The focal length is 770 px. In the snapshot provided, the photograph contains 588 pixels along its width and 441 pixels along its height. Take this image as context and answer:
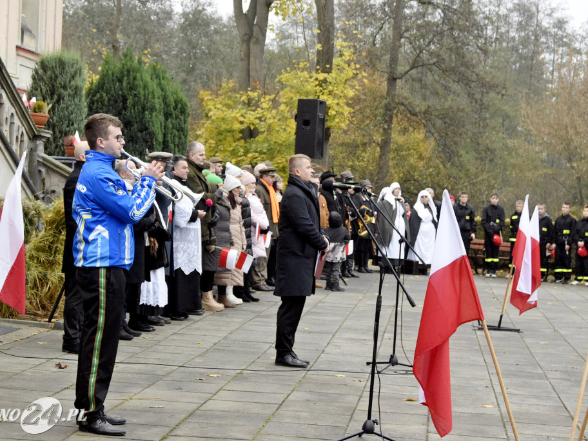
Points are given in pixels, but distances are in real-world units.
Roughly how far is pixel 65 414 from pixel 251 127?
1541 cm

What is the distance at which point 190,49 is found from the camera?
131 feet

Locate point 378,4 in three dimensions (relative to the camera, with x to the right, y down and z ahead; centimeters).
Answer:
(333, -855, 3073)

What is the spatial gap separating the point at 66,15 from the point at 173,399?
33968 mm

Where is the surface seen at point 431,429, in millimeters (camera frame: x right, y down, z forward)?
(1010, 1543, 5724)

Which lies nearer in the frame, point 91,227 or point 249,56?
point 91,227

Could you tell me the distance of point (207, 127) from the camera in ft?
68.0

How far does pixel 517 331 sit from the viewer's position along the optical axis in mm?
11075

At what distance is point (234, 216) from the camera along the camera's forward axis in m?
11.5

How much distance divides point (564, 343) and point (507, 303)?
166 inches

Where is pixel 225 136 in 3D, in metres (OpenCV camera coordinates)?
(-1.83, -2.26, 20.74)

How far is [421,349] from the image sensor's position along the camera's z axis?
4.82m

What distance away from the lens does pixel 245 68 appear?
68.9 ft

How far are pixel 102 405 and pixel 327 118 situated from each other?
1510cm

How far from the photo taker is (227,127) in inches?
804

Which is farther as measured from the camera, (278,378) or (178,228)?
(178,228)

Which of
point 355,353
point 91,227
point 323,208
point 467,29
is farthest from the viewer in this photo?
point 467,29

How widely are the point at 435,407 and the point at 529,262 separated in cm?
596

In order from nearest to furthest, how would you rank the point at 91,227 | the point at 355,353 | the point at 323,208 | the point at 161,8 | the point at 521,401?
1. the point at 91,227
2. the point at 521,401
3. the point at 355,353
4. the point at 323,208
5. the point at 161,8

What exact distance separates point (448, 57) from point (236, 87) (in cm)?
1028

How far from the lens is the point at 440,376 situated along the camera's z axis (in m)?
4.81

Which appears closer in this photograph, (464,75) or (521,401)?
(521,401)

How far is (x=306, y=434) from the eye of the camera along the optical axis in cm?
542
